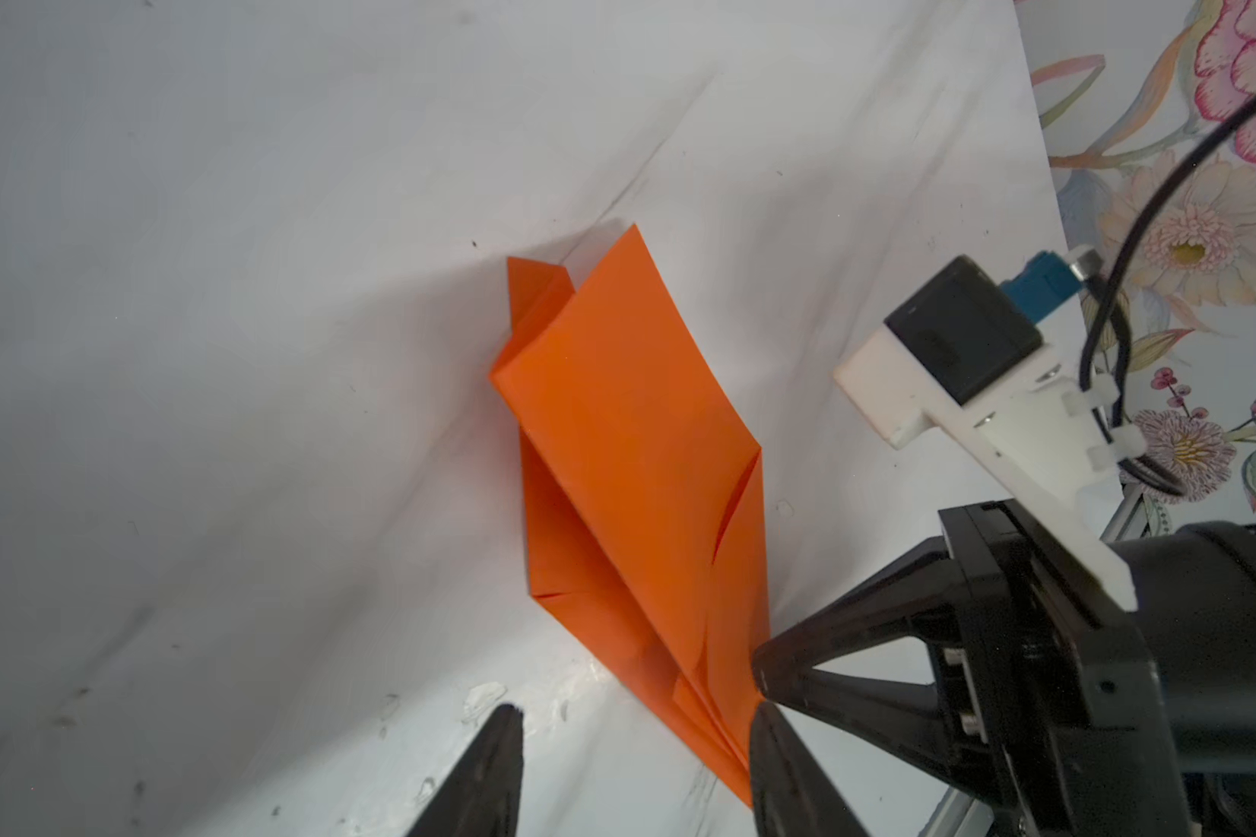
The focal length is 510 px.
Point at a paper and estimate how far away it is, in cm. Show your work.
Location: (626, 442)
Edges: (597, 264), (688, 746)
Size in pixels = sqrt((688 - 597)^2 + (746 - 264)^2) = 491 px
Actual size ≈ 15.7 cm
Distance from the camera = focal length * actual size / size in pixels = 510 * 15.7 / 491 = 16.3 cm
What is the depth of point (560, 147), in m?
0.173
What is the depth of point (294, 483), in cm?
12.3
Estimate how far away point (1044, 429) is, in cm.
14.0
